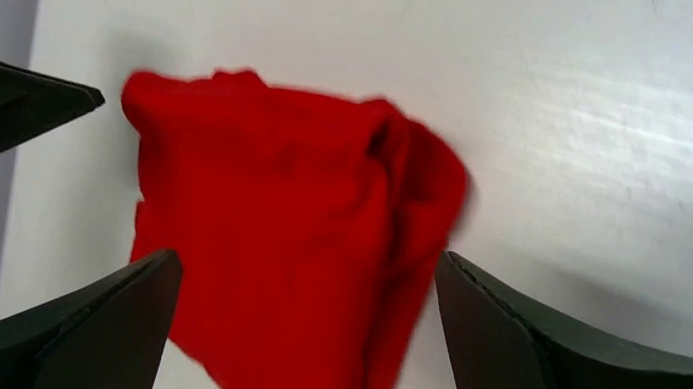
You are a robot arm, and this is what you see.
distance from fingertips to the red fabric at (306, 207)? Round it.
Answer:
12 centimeters
